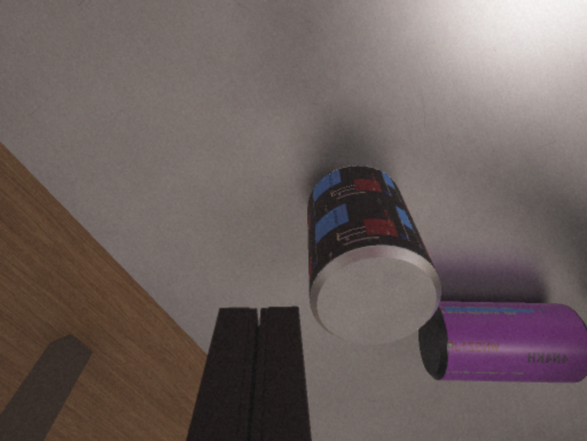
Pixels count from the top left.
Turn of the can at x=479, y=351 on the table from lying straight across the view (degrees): 0 deg
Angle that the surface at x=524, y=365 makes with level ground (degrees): 14 deg
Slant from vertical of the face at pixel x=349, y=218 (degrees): 0 deg
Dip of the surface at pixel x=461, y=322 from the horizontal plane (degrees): 74 deg
